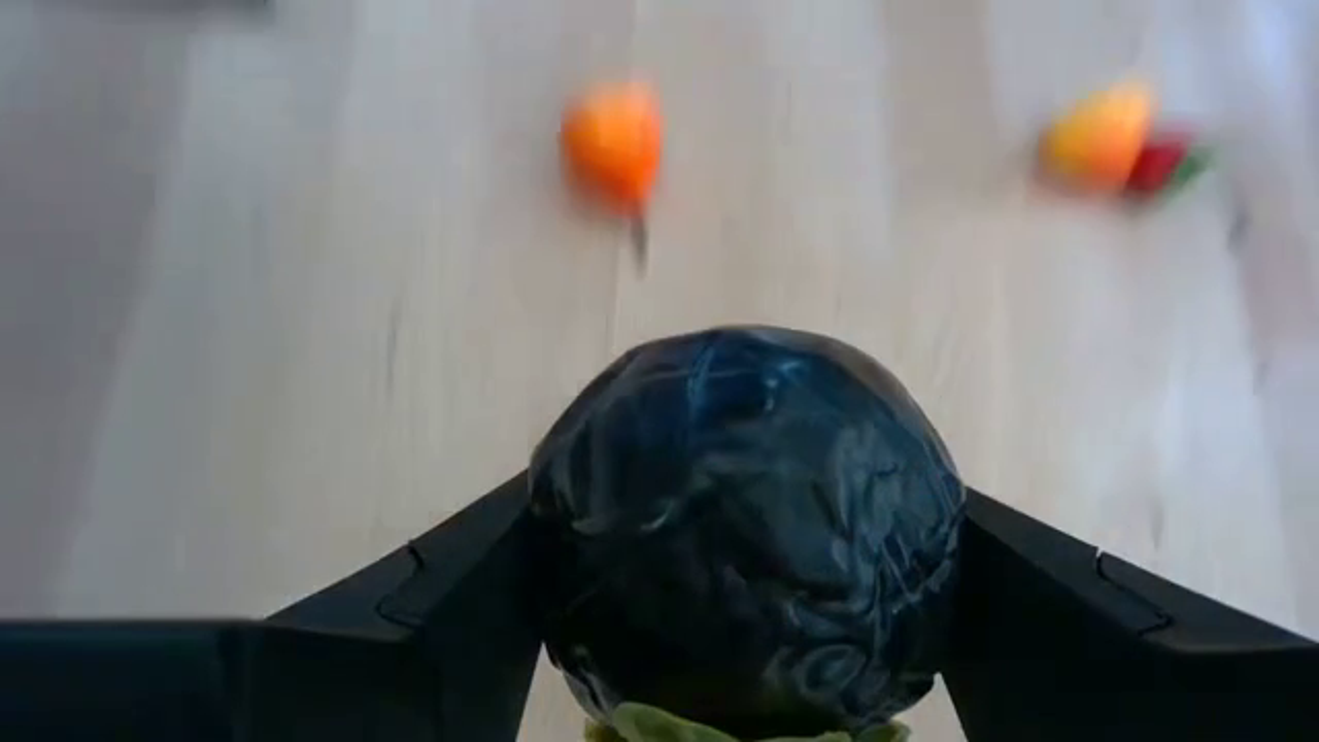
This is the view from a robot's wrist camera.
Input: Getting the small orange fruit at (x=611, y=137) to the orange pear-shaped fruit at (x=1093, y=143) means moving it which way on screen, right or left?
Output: Right
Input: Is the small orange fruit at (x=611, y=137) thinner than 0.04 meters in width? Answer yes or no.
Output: Yes
